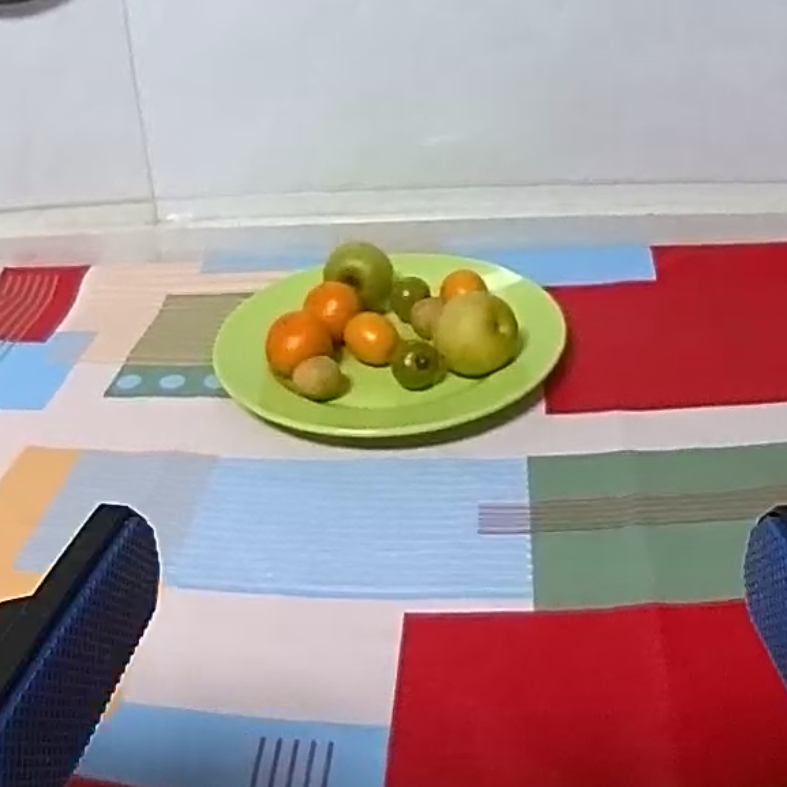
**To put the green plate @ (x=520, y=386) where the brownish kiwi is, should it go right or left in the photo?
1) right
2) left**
2)

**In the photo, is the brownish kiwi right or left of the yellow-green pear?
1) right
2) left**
2)

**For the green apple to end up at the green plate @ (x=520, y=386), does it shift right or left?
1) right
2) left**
1)

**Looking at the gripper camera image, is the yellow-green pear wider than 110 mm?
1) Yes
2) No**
2)

